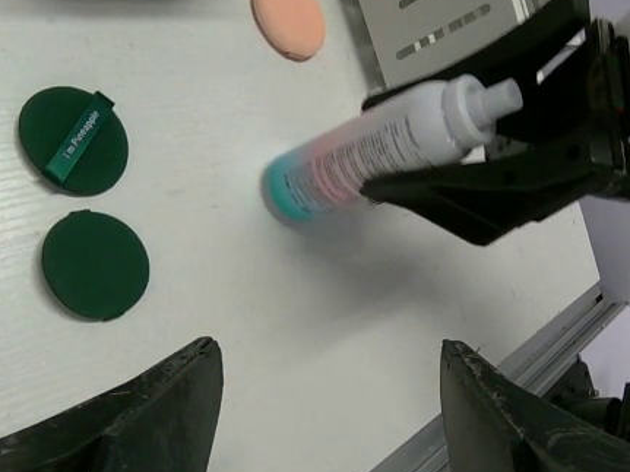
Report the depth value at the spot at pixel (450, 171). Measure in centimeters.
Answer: 28.4 centimeters
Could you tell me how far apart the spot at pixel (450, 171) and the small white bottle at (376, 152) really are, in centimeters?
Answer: 4.2 centimeters
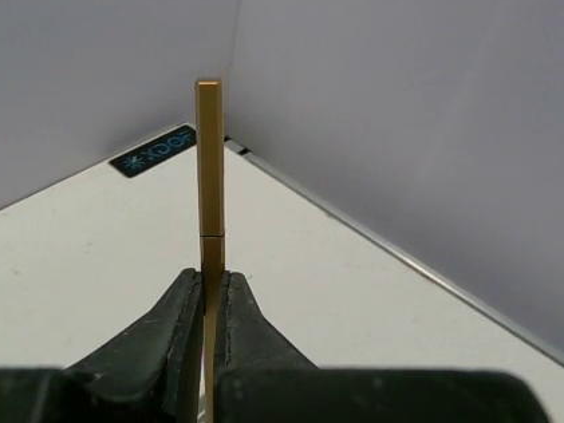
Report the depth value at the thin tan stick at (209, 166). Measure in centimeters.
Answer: 13.0 centimeters
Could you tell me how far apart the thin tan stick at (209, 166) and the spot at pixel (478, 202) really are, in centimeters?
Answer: 39.6 centimeters
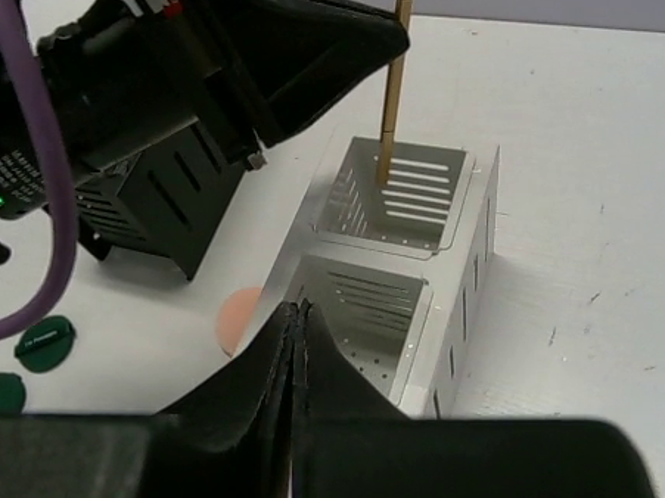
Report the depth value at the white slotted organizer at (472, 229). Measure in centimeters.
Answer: 32.3 centimeters
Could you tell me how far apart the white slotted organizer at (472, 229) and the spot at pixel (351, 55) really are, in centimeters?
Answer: 11.9 centimeters
